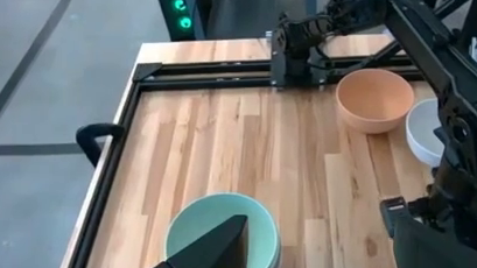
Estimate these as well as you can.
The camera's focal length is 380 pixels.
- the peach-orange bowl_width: 0.15 metres
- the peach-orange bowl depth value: 0.79 metres
